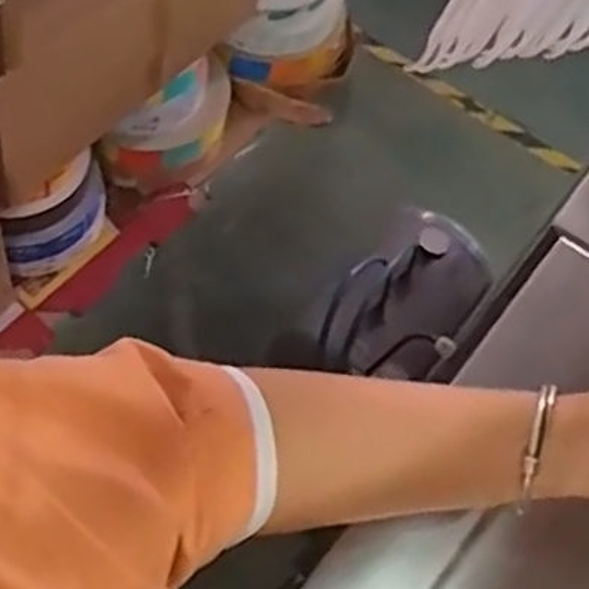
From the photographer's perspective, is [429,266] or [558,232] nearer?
[558,232]

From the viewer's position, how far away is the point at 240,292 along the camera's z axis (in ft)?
5.653

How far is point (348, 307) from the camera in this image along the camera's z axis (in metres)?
1.100

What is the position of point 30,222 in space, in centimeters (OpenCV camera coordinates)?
(-47.6, -13.1, 145.2)

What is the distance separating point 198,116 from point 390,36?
64.3 centimetres

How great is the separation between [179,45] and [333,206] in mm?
471

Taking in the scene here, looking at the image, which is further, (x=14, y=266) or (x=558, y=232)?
(x=14, y=266)

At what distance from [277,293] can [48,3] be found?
863mm

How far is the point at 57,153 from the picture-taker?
1349mm

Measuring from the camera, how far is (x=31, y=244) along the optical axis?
4.818 ft

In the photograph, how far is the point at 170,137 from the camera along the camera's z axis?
161.8cm

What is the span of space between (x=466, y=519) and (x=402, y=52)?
179.3 centimetres

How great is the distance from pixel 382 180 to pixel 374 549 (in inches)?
54.68

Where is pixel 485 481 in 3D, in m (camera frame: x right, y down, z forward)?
(0.083, 0.082, 0.404)

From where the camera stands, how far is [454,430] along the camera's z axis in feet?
1.296

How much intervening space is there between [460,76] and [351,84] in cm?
27.8

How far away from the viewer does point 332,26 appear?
1.782 m

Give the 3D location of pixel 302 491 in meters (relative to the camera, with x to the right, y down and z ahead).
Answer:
(0.002, 0.090, 0.407)

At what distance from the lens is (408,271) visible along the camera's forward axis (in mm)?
1361

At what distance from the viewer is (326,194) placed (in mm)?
1763
